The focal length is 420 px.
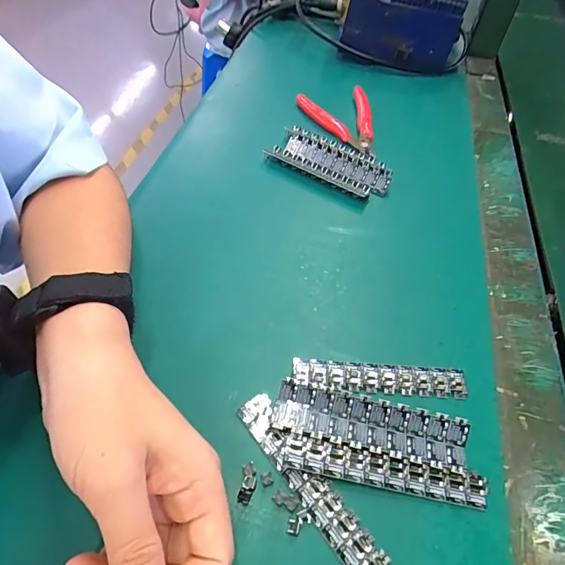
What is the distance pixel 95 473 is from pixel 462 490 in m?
0.184

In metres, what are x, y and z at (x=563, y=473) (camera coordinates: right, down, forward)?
(0.159, 0.108, 0.238)

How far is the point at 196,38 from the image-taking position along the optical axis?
1.266 m

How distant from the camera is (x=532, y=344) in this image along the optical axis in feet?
0.954

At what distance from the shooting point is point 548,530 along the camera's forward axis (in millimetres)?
220

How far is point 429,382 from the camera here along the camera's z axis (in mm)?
265

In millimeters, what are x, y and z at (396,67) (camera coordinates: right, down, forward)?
(149, -279, 542)

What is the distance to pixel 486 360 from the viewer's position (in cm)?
28.2

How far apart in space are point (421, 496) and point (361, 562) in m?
0.046

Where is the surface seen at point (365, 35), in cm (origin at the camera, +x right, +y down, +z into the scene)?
(9.7, -28.8, 48.5)

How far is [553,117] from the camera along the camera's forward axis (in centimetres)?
66.8

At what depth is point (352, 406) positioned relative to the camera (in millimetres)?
246

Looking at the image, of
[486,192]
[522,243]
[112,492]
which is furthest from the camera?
[486,192]

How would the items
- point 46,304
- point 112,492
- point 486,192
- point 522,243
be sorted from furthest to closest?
1. point 486,192
2. point 522,243
3. point 46,304
4. point 112,492

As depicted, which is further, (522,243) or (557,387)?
(522,243)

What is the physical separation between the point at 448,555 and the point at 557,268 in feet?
0.829

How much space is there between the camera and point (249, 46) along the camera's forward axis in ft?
1.892

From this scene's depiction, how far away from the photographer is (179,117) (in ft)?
5.861

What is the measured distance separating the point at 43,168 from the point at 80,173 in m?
0.022

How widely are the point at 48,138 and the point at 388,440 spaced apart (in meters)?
0.286

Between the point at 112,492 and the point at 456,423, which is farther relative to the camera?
the point at 456,423

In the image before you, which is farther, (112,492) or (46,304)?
(46,304)

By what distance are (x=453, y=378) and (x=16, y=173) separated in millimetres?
308
